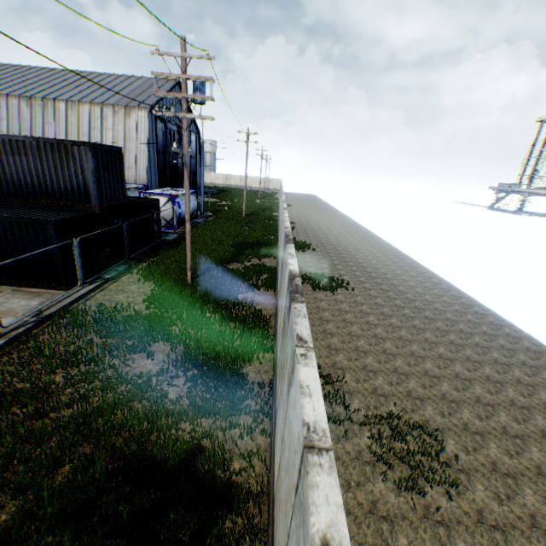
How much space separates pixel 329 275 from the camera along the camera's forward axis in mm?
16203

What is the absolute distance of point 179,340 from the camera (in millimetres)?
9008

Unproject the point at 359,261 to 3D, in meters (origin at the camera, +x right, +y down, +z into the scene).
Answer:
(6.41, -0.85, 20.20)

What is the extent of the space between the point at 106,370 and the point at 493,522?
369 inches

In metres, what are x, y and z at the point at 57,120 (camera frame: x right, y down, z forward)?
(-26.70, -18.88, 33.84)

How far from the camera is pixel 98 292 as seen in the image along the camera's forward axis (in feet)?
39.7

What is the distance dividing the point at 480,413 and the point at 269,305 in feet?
26.1

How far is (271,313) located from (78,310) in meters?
7.18

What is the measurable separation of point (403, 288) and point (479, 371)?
277 inches

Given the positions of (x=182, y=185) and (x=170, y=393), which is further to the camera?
(x=182, y=185)

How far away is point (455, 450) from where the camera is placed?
632 cm

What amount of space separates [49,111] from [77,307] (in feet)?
124

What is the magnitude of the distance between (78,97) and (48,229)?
3505 centimetres

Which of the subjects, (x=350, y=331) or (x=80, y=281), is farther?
(x=80, y=281)

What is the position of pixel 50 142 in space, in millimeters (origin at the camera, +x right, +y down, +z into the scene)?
(-9692, -5711, 11906)

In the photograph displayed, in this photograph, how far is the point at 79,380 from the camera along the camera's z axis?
23.2ft

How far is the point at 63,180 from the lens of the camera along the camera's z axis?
1246cm

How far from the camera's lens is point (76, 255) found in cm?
1136

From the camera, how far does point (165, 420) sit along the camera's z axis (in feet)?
20.8

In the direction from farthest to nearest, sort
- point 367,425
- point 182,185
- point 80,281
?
point 182,185 > point 80,281 > point 367,425

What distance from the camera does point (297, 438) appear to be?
7.79 ft

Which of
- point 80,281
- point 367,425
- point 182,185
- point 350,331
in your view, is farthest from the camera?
point 182,185

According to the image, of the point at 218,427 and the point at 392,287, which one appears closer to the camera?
the point at 218,427
